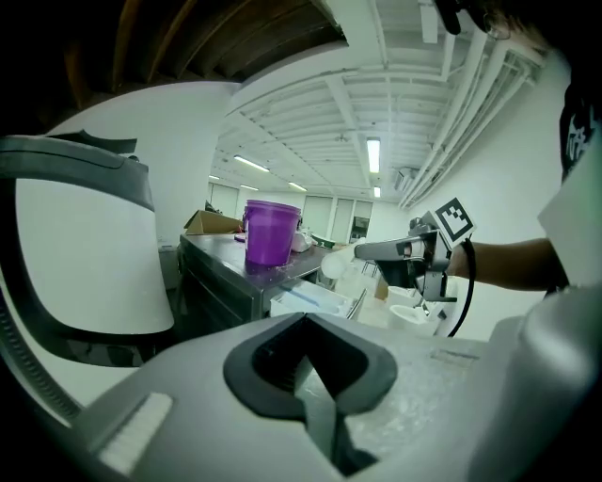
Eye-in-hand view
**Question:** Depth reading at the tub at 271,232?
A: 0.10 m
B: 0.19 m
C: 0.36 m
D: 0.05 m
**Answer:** C

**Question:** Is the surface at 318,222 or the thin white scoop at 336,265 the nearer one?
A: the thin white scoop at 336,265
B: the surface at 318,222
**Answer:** A

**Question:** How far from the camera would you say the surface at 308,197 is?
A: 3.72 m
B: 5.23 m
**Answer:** B

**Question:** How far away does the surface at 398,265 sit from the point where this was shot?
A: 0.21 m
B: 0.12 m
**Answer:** A

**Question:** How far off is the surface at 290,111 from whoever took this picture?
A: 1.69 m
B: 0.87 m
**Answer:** A

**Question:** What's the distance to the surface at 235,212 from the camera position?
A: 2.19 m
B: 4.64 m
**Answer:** B

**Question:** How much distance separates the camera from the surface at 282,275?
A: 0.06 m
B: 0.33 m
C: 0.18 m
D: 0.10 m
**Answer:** B

